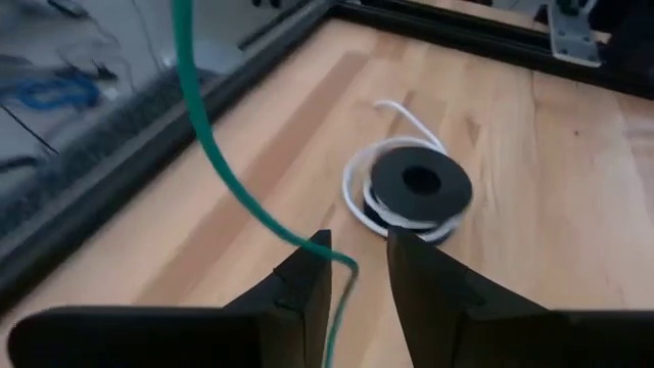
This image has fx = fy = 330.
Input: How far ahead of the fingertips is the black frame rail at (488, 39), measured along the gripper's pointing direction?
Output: About 0.349 m
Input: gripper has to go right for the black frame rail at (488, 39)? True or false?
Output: True
